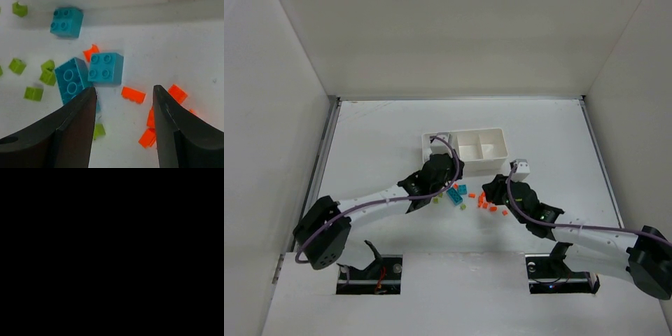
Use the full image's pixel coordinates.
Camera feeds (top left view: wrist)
Q: Tell me which of the orange bricks at (133, 94) and the spot at (57, 132) is more distant from the lens. Use a full sentence.
A: Between the spot at (57, 132) and the orange bricks at (133, 94), the one that lies farther from the camera is the orange bricks at (133, 94).
Q: Please tell me the depth of the spot at (128, 145) as seen from the camera. Use a full sentence.
A: The estimated depth of the spot at (128, 145) from the camera is 10.3 in.
Q: the spot at (164, 146) vs the spot at (184, 97), which is further away
Use a full sentence.
A: Of the spot at (164, 146) and the spot at (184, 97), the camera is farther from the spot at (184, 97).
Q: how far is it the orange bricks at (133, 94) to the spot at (128, 145)
Use a full sentence.
A: The spot at (128, 145) lies at a distance from the orange bricks at (133, 94) of about 2.0 in.
Q: Depth to the spot at (109, 125), please. Use a full sentence.
A: Relative to the camera, the spot at (109, 125) sits at a depth of 10.9 in.
Q: I'd like to know the distance between the spot at (109, 125) and the spot at (184, 97). Use a full sentence.
A: The spot at (184, 97) lies at a distance from the spot at (109, 125) of about 3.4 in.
